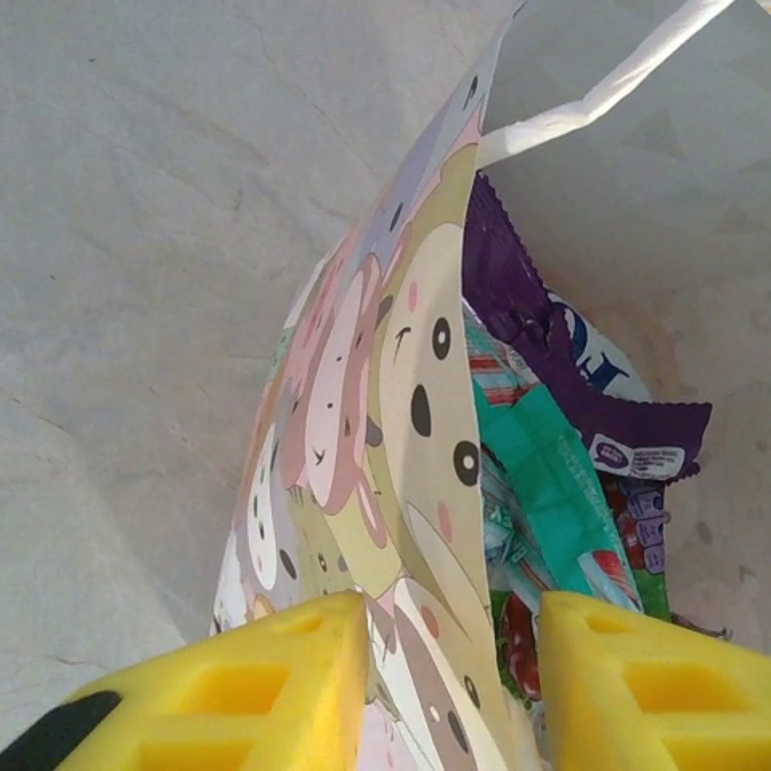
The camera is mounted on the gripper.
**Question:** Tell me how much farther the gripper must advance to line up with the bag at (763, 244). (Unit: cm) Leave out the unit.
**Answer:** 12.7

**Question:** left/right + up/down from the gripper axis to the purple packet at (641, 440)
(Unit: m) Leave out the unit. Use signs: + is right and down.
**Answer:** [0.060, 0.030]

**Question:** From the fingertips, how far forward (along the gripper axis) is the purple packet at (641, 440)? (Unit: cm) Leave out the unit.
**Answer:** 10.2

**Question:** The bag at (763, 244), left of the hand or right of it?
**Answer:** right

